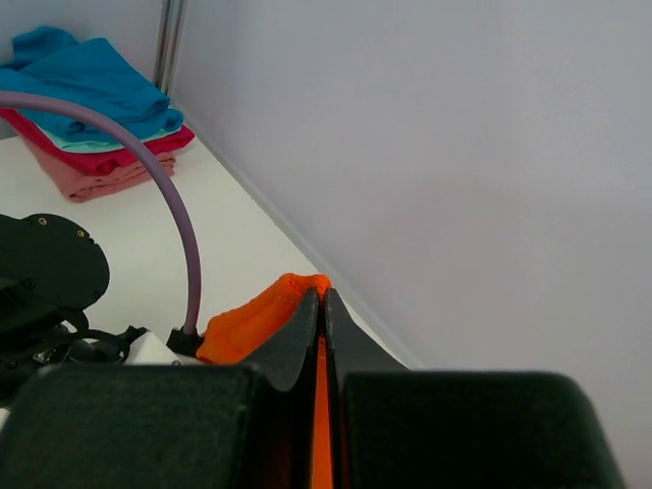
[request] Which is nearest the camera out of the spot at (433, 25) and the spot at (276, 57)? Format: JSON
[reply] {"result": "spot at (433, 25)"}
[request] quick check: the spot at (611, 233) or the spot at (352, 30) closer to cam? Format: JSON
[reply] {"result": "spot at (611, 233)"}
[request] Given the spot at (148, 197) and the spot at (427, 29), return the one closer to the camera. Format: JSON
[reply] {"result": "spot at (427, 29)"}
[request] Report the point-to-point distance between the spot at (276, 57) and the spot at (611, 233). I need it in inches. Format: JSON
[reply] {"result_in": 21.3}
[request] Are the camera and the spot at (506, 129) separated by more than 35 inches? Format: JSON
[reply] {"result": false}
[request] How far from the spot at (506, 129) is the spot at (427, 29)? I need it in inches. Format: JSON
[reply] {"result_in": 6.2}
